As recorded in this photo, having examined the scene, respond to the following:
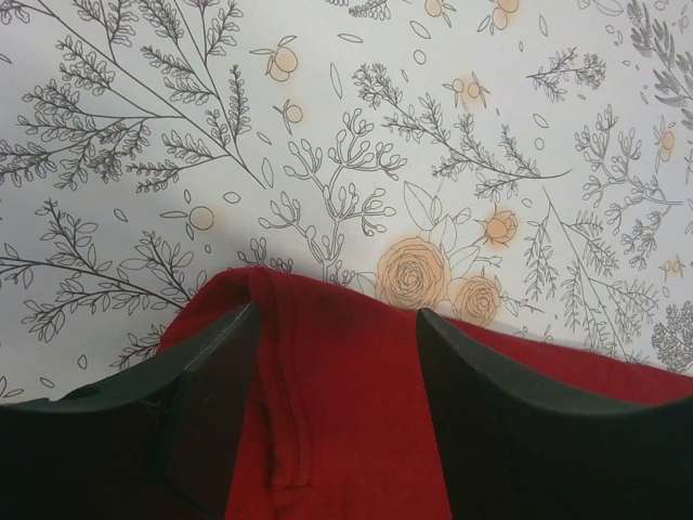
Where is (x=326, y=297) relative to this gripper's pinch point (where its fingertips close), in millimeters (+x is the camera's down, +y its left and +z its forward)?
(-5, 3, 21)

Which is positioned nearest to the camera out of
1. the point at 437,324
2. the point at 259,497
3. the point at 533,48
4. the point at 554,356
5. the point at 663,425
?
the point at 663,425

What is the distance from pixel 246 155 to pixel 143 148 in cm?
3.6

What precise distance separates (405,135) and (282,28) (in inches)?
2.61

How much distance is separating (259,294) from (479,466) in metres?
0.100

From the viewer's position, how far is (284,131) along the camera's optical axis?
0.549ft

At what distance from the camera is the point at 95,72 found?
0.465 ft

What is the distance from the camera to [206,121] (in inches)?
6.16

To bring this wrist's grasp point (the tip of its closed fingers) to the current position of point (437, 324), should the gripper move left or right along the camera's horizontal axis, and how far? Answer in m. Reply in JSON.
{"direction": "right", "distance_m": 0.030}

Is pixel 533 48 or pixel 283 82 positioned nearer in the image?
pixel 283 82

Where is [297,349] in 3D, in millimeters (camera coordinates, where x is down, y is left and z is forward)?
(34, 16, 169)

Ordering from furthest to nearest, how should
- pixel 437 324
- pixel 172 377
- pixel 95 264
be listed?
pixel 95 264 > pixel 437 324 > pixel 172 377

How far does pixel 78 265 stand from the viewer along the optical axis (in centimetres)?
14.7

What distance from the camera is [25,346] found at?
144 mm

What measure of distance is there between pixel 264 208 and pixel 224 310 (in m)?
0.043

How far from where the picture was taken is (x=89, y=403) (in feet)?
0.211

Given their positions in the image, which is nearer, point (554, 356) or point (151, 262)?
point (151, 262)

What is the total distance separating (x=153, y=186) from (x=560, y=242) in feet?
0.663

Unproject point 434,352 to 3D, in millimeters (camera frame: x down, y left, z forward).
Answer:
(25, -27, 118)

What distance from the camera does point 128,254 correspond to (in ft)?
0.499

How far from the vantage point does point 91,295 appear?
0.490ft

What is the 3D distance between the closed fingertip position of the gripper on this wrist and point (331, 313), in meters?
0.024

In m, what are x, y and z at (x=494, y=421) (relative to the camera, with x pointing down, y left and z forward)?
(0.027, -0.027, 0.073)

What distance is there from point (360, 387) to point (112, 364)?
0.324 feet

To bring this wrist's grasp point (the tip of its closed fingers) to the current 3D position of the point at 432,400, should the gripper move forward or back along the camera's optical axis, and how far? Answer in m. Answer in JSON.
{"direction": "back", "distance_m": 0.029}

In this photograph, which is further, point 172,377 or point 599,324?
point 599,324

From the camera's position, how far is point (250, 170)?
16.4 centimetres
